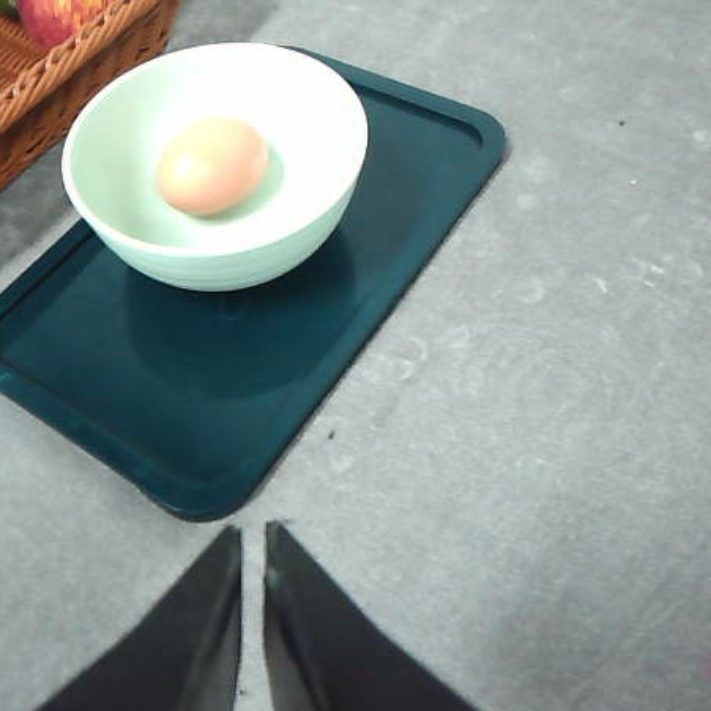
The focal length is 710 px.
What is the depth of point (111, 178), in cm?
33.7
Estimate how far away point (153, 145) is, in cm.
35.5
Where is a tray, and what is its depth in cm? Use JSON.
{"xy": [183, 387], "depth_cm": 31.5}
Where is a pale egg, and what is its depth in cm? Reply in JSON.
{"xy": [212, 166], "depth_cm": 33.2}
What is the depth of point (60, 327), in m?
0.339
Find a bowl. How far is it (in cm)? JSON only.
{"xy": [295, 101], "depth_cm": 34.2}
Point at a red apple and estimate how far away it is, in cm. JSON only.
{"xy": [51, 22], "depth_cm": 38.6}
